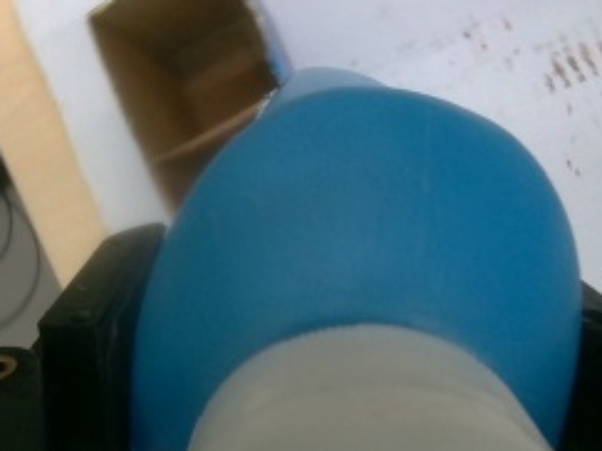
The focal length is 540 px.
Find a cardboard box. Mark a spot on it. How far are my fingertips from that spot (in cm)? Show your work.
Where the fingertips would meet: pixel (304, 264), depth ≈ 11.4 cm
Cardboard box: pixel (189, 48), depth ≈ 49.0 cm
Ahead = object depth − fingertip depth = 49.0 − 11.4 = 37.6 cm
Right of the fingertips ≈ -7.2 cm
Down from the fingertips ≈ -17.2 cm
Straight-line distance = √(ahead² + right² + down²) = √(37.6² + (-7.2)² + (-17.2)²) = 42.0 cm
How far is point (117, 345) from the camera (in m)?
0.08
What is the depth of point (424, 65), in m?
0.46
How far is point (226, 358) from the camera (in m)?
0.07
